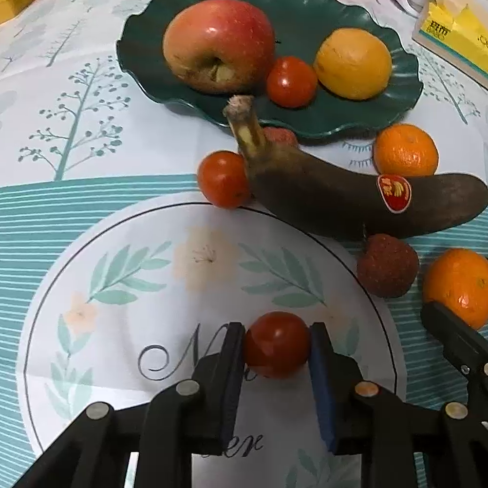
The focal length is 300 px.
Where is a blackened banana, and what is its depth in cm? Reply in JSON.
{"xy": [350, 199], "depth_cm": 12.7}
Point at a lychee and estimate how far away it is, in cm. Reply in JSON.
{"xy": [386, 265], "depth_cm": 12.8}
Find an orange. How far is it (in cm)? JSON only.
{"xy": [353, 63], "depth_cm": 15.4}
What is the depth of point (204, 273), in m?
0.139
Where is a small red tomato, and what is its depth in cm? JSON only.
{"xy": [277, 344], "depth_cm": 10.9}
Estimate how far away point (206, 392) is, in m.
0.079
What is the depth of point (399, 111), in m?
0.164
